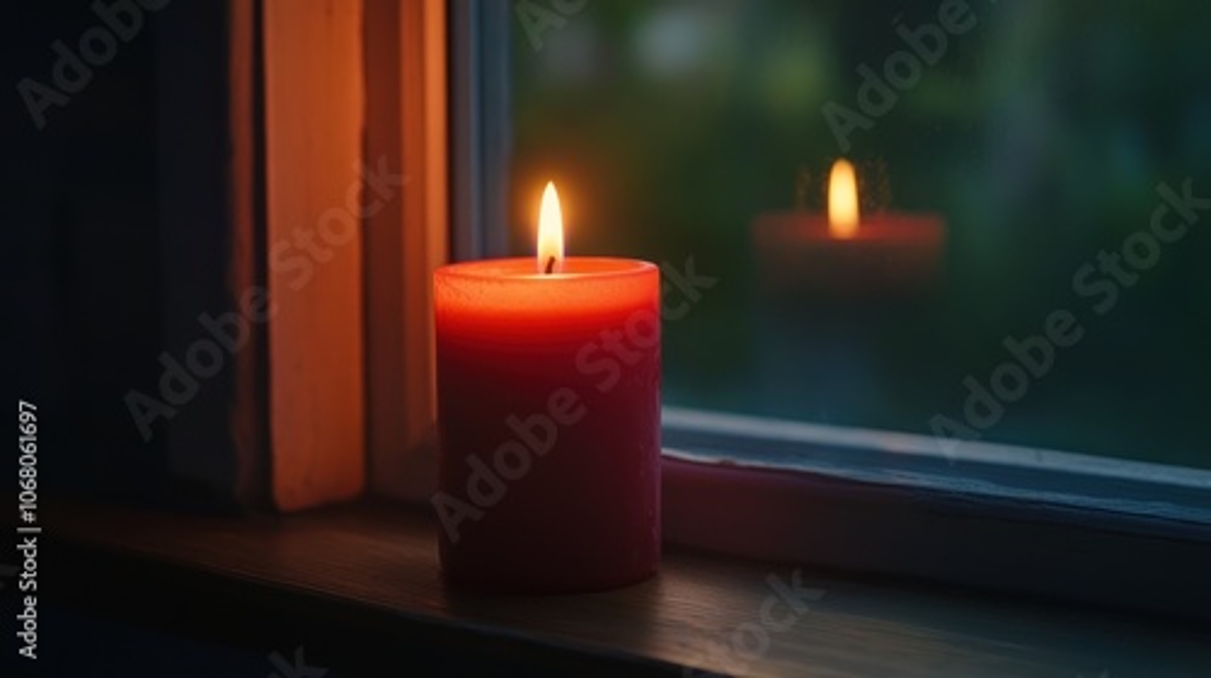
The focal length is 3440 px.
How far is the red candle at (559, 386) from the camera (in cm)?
106.6
